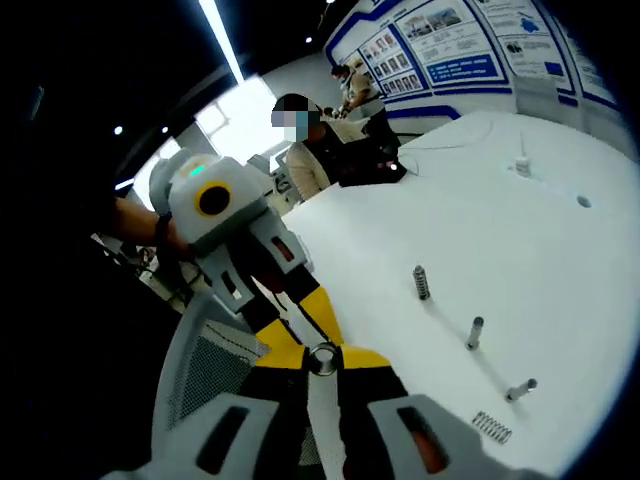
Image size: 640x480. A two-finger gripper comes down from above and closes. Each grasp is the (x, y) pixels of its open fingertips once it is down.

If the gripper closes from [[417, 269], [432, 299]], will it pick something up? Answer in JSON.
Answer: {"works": true}

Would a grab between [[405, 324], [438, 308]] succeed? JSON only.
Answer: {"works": false, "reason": "misses"}

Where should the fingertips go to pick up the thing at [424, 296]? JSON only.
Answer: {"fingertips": [[403, 287], [441, 280]]}

